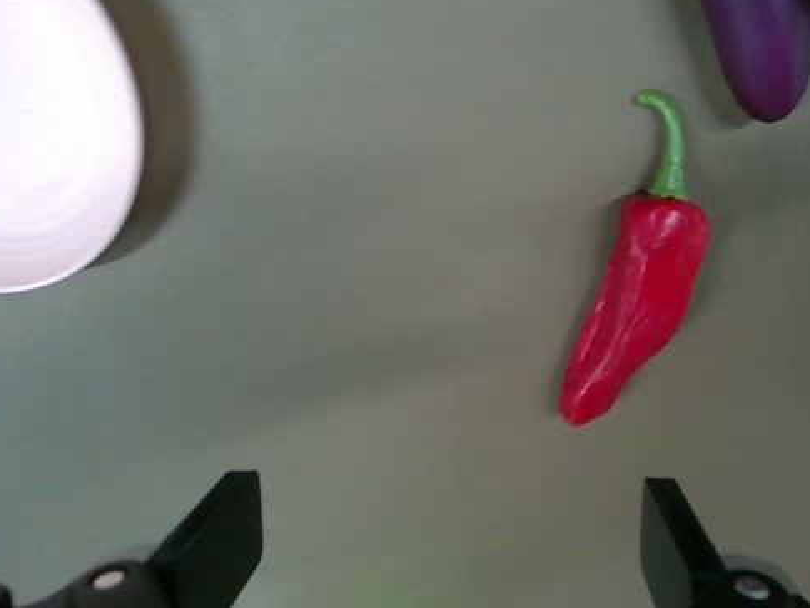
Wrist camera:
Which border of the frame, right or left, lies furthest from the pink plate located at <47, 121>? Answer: right
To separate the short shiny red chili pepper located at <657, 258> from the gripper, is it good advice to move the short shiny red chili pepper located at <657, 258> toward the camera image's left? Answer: no
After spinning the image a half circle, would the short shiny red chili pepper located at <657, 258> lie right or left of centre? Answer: left
